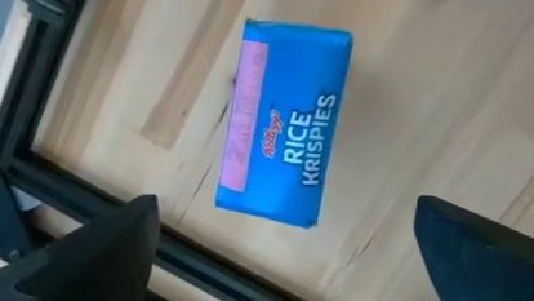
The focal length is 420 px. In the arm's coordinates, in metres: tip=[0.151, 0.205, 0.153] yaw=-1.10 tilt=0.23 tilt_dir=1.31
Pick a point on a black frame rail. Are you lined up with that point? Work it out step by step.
Black frame rail: at (20, 153)
Going straight down, the gripper lands at: (302, 175)
Offset right in the picture ≈ -0.204 m
Offset up in the picture ≈ -0.024 m, ignoring height (the point only appears above the landing spot because of the viewpoint)
Picture right, in the arm's axes = (cos(yaw), sin(yaw)) = (cos(-1.10), sin(-1.10)) = (0.454, -0.891)
Picture up, in the arm's axes = (-sin(yaw), cos(yaw)) = (0.891, 0.454)
Move = offset right × picture right + offset up × picture up = -0.204 × (0.454, -0.891) + (-0.024) × (0.891, 0.454) = (-0.114, 0.171) m
New position = tip + move = (0.151, 0.205) + (-0.114, 0.171) = (0.037, 0.376) m
Distance to move = √((-0.114)² + 0.171²) = 0.206 m
Lined up (within 0.02 m)? 0.206 ≥ 0.02, so no
